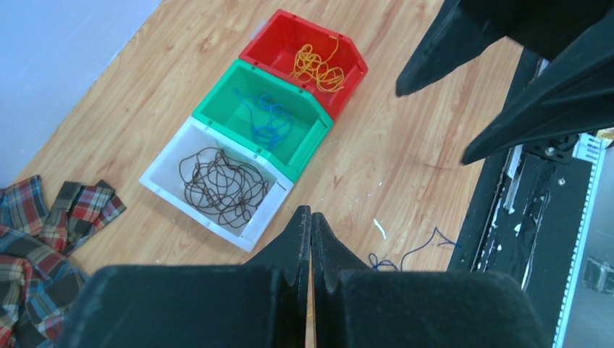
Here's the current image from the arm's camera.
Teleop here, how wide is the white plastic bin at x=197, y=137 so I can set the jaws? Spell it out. twelve centimetres
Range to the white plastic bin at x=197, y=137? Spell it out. forty-eight centimetres
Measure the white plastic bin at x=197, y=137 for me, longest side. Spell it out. nineteen centimetres
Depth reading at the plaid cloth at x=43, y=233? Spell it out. forty-nine centimetres
